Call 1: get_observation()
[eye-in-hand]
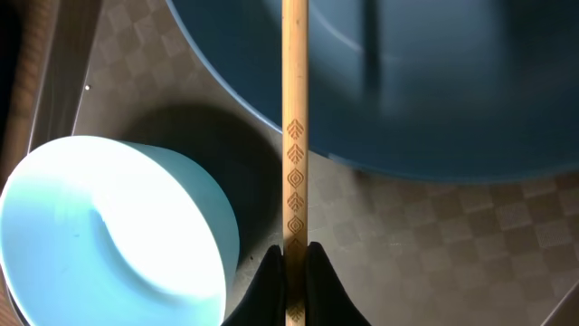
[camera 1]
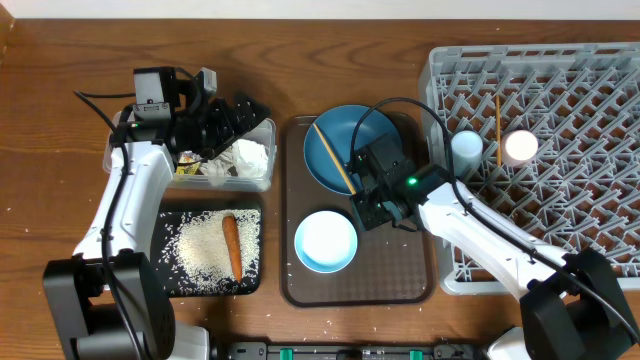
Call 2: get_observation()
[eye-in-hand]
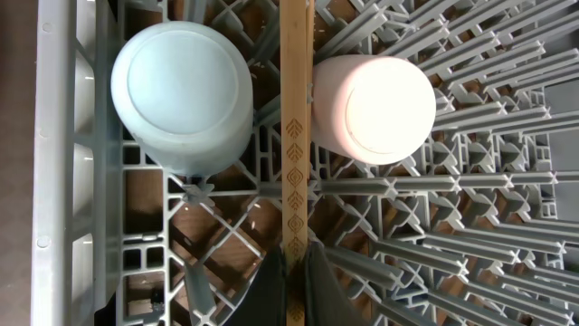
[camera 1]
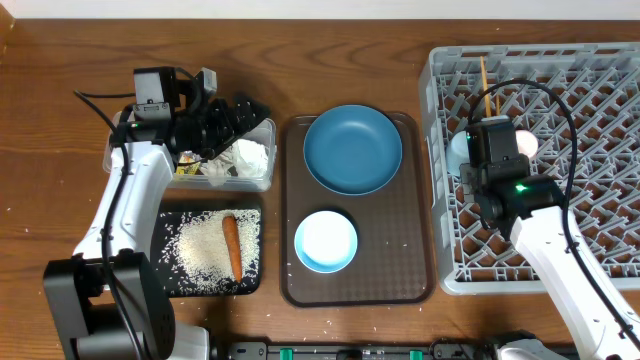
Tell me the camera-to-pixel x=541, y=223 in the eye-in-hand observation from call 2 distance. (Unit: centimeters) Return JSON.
{"answer_cm": 31.0}
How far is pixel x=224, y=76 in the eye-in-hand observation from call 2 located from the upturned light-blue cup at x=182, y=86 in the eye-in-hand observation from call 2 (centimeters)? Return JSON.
{"answer_cm": 1.8}
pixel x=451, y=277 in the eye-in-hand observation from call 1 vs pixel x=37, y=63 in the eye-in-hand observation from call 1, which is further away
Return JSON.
{"answer": "pixel x=37, y=63 in the eye-in-hand observation from call 1"}
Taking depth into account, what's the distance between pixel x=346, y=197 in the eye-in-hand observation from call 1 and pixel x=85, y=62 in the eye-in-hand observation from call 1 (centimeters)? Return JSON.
{"answer_cm": 16.6}
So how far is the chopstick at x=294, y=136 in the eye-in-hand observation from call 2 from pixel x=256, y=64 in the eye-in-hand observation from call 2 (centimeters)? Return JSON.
{"answer_cm": 17.0}
